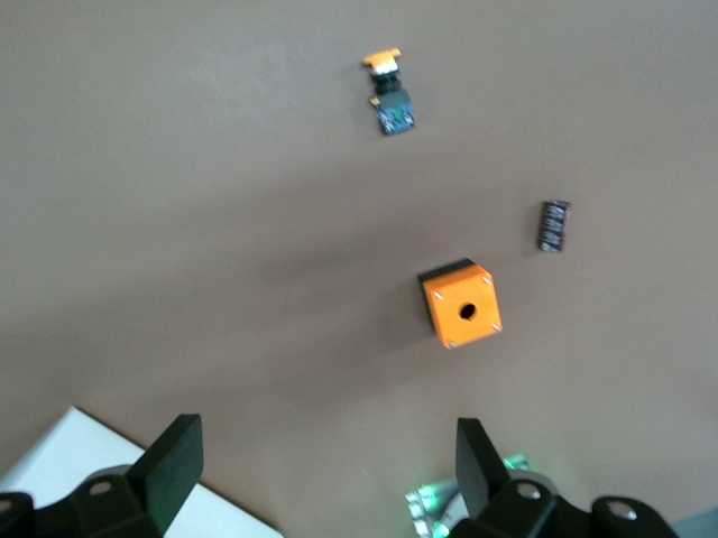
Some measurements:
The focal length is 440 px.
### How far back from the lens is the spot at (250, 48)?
Approximately 44.0 cm.

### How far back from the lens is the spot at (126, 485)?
Approximately 11.1 cm.

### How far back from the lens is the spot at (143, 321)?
Approximately 51.4 cm.

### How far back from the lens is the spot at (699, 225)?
Approximately 59.6 cm.

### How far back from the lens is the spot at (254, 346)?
Approximately 54.8 cm.

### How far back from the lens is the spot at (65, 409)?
Approximately 53.5 cm.

